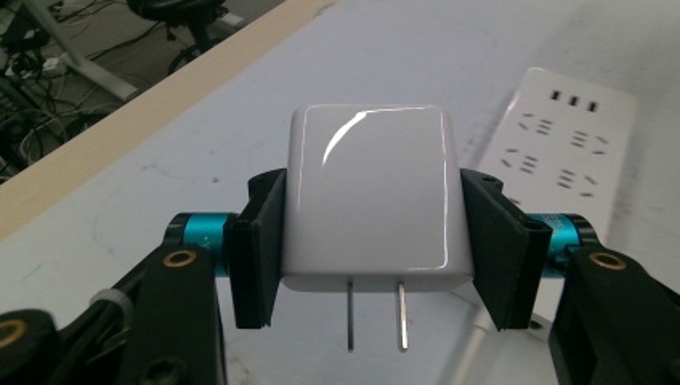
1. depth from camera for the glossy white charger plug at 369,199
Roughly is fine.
0.09 metres
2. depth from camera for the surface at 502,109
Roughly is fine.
0.32 metres
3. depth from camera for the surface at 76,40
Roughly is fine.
1.61 metres
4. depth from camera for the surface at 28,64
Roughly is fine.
1.47 metres
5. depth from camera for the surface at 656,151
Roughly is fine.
0.28 metres
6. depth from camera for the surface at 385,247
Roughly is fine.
0.09 metres
